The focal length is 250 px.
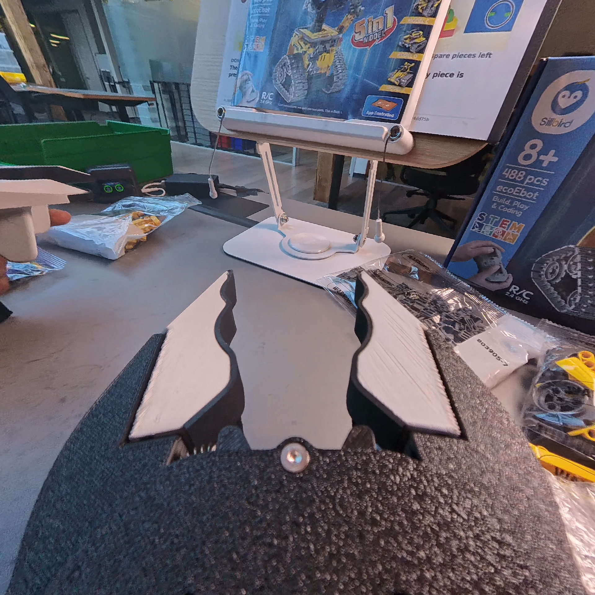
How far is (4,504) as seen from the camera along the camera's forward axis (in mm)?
137

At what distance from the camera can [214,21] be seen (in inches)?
11.12

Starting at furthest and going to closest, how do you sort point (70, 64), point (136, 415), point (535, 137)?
point (70, 64) → point (535, 137) → point (136, 415)

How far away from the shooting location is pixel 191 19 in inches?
145.27

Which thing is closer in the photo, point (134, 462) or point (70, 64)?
point (134, 462)

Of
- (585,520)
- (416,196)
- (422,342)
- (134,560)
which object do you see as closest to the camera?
(134,560)

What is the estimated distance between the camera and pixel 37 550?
0.043 metres

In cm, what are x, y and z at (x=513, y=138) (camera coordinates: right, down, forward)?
(21.8, -16.0, 25.1)

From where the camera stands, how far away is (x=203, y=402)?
67 mm

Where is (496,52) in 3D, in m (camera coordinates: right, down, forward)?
(0.147, -0.181, 0.185)

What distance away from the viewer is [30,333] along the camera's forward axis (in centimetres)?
23.0

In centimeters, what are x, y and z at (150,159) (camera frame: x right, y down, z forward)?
(-34.8, -32.8, 59.1)

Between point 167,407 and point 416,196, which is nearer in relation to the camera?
point 167,407

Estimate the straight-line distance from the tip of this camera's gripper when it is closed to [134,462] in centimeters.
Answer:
11.6

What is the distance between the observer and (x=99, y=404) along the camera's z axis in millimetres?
66

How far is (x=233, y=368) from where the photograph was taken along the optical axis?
0.250ft

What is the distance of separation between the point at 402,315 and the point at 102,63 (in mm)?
7092

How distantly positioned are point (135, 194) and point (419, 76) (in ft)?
1.689

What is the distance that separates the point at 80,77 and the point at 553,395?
746.2cm

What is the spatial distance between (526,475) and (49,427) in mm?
250

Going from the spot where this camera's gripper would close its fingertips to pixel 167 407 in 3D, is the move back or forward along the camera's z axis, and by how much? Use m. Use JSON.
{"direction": "back", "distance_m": 0.087}

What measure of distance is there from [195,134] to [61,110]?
2315 mm

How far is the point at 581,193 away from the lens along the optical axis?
0.756 ft

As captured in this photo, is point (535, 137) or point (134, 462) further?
point (535, 137)

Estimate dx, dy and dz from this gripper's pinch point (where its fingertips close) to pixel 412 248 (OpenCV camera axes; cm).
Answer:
(18.8, -6.7, 25.8)

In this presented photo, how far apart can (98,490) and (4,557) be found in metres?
0.153

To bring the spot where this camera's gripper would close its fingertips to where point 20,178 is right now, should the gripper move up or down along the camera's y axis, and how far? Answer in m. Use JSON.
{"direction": "up", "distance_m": 0.093}
